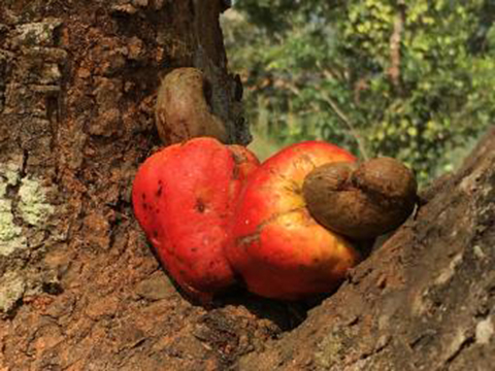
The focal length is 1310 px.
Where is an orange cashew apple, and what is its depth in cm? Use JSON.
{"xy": [288, 228], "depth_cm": 41.1}
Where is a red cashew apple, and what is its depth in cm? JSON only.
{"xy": [192, 210], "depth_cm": 43.1}
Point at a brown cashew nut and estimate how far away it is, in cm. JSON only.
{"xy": [361, 197], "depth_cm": 40.1}
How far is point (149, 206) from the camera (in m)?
0.443
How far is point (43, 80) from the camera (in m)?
0.446
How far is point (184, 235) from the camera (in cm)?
43.2
